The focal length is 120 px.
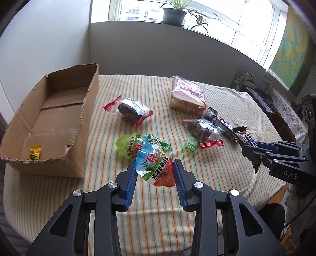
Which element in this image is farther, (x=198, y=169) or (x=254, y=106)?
(x=254, y=106)

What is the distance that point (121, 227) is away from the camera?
0.344ft

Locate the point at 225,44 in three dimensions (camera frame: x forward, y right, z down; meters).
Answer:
(0.576, 0.485, -0.603)

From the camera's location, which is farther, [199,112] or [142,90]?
[142,90]

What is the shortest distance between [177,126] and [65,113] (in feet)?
0.771

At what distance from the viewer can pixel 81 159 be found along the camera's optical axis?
0.132 meters

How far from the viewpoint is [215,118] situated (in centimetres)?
24.2

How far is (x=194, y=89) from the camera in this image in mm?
271

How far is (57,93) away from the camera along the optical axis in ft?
0.773

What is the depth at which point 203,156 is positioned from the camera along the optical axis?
192 mm

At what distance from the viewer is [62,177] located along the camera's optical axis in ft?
0.415

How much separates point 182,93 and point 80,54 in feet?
1.951

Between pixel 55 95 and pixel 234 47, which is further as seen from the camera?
pixel 234 47

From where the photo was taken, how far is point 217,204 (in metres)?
0.061

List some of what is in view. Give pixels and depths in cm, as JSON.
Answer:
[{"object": "blue-and-red packet", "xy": [156, 169], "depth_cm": 10.2}]

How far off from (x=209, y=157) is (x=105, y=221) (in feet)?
0.625

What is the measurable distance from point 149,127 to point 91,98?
0.120 meters

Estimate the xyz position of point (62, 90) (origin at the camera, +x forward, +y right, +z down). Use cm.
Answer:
(24.6, -25.4, -10.9)
